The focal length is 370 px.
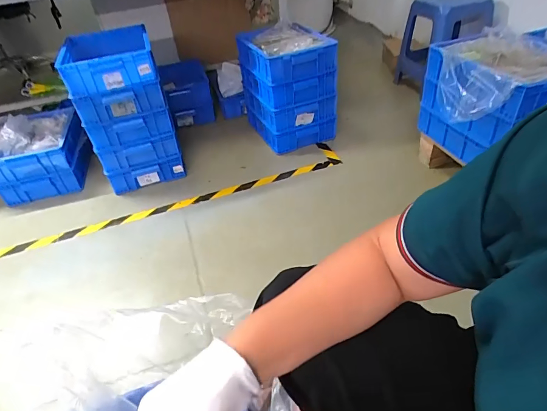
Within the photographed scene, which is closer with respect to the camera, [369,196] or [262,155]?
[369,196]

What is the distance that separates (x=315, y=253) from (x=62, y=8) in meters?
1.67

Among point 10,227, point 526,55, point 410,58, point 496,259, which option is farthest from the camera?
point 410,58

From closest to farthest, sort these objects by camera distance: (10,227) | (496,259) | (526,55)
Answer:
(496,259)
(526,55)
(10,227)

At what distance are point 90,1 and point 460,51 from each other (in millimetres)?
1491

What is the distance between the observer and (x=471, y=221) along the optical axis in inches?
10.94

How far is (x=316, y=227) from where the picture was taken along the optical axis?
53.84 inches

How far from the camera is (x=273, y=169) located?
1.57m

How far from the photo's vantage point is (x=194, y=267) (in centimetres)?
121.2

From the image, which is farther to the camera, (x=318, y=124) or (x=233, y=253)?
(x=318, y=124)

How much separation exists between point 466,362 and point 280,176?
1032mm

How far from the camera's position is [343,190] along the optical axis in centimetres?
142.3

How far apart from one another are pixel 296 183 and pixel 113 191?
2.340 feet

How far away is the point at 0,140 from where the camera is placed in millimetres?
1320

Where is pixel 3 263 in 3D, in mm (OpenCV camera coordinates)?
(-865, 186, 1182)

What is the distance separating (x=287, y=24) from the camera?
1546 mm

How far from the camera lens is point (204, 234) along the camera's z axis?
129.1 cm

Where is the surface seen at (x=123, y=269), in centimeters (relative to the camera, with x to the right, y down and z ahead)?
(-46.9, 20.1, 115.5)

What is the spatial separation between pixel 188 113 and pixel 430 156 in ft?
3.54

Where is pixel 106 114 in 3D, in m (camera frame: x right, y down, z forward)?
(-0.557, -0.304, 1.234)

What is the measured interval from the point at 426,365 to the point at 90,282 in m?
1.01

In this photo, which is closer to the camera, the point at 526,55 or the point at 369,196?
the point at 526,55

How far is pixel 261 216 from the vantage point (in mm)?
1353
